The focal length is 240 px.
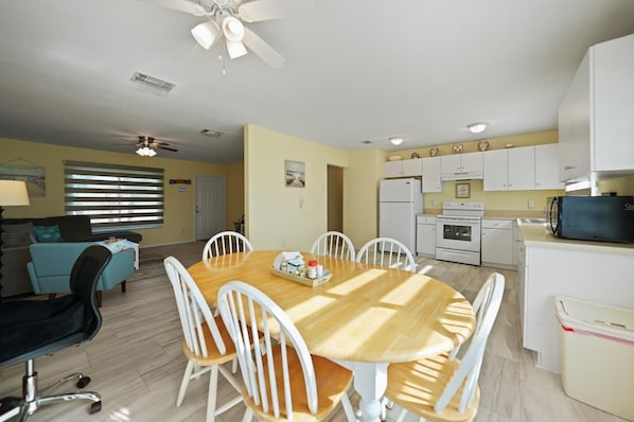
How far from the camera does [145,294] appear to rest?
10.7ft

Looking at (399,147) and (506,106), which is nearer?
(506,106)

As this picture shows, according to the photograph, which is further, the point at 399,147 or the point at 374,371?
the point at 399,147

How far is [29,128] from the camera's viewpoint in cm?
395

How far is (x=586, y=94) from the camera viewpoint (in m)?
1.44

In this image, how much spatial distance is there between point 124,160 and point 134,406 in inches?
252

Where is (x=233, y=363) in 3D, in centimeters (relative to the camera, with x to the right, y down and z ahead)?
(-59, 109, 173)

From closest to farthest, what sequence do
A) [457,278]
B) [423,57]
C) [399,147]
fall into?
[423,57]
[457,278]
[399,147]

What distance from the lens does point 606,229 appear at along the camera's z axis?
1.65m

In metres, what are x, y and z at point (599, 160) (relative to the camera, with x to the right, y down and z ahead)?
(1.72, -0.31, 1.37)

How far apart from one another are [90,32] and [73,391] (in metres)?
2.42

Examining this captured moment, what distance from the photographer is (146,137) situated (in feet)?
14.3

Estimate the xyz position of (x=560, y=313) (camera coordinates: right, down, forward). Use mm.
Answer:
(1560, 652, 1474)

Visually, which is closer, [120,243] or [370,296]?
[370,296]

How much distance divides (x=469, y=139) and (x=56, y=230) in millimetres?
7792

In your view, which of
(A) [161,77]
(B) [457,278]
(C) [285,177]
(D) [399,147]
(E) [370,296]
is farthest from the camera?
(D) [399,147]

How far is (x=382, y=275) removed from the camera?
1.58m

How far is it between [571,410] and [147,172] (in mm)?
8124

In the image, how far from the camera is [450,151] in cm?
483

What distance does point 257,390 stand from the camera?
3.16ft

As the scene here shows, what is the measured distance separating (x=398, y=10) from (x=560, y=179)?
2186mm

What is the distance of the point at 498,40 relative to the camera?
5.44 feet

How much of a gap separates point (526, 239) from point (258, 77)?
2.69m
